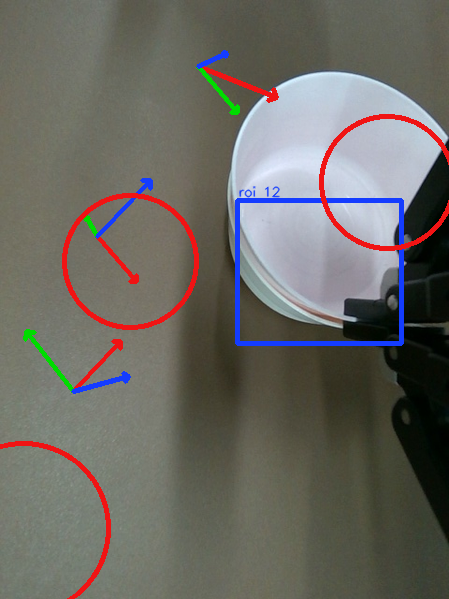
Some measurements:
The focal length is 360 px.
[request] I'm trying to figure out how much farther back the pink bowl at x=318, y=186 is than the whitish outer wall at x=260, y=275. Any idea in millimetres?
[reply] 49 mm
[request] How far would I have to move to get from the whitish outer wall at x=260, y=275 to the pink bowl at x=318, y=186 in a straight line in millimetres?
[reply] 83 mm
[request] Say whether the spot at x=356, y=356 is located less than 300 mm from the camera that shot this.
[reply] Yep
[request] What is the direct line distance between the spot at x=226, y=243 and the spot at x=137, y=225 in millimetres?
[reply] 51 mm
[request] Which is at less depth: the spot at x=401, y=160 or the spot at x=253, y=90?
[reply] The spot at x=401, y=160
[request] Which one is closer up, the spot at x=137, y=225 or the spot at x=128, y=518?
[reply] The spot at x=128, y=518
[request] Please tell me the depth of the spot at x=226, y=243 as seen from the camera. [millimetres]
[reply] 210 mm
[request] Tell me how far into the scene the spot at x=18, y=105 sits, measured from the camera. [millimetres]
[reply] 198 mm
